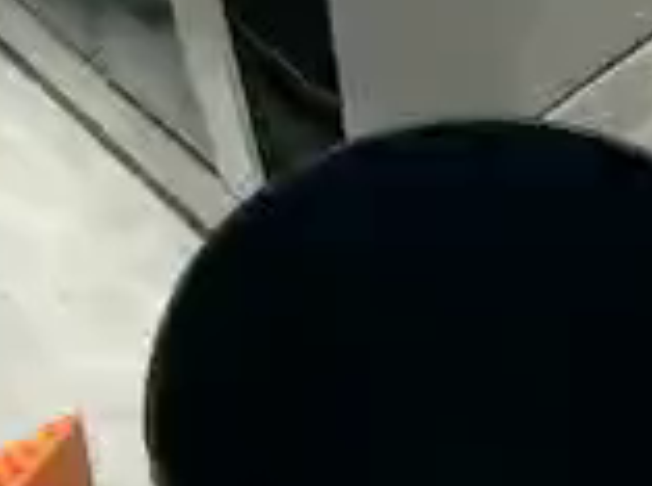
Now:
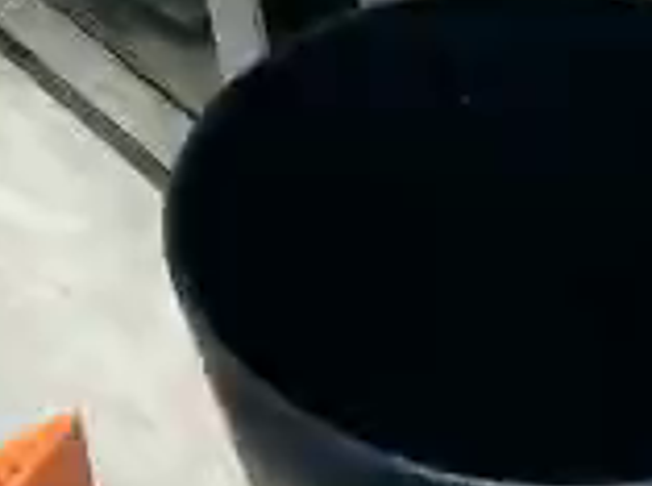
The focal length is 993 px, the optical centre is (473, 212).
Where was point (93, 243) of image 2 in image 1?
[85, 243]
